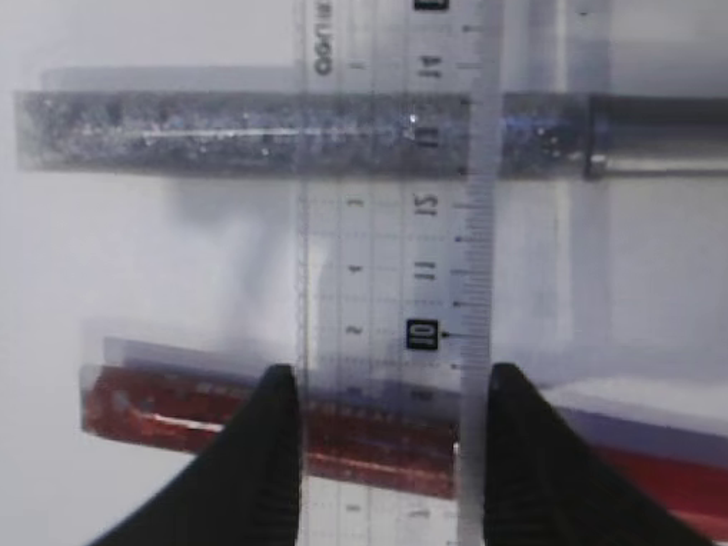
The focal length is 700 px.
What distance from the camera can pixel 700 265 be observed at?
11.9 cm

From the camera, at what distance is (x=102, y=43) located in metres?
0.128

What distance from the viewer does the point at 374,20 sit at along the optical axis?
0.346ft

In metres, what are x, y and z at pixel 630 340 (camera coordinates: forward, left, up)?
(0.126, -0.048, -0.012)

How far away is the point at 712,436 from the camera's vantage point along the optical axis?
13.0cm

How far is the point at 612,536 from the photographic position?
0.233ft

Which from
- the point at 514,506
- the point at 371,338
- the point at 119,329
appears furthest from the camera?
the point at 119,329

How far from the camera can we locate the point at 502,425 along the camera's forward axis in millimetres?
99

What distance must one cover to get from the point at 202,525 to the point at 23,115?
92mm

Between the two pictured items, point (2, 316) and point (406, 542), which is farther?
point (2, 316)

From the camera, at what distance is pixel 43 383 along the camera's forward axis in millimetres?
157

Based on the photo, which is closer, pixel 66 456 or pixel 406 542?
pixel 406 542

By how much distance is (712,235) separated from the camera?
4.62 inches

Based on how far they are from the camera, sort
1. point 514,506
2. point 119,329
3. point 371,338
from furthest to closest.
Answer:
point 119,329, point 371,338, point 514,506

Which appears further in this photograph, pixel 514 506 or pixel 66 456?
pixel 66 456

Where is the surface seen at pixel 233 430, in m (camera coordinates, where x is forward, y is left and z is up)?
(0.095, 0.017, -0.021)

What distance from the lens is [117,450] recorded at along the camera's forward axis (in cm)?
15.9

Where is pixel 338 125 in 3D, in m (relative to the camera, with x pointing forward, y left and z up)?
(0.110, 0.004, 0.023)

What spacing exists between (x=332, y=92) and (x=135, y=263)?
58 mm

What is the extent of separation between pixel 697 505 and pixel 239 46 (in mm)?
114

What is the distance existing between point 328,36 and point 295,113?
14 mm

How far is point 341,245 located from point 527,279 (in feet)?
0.118
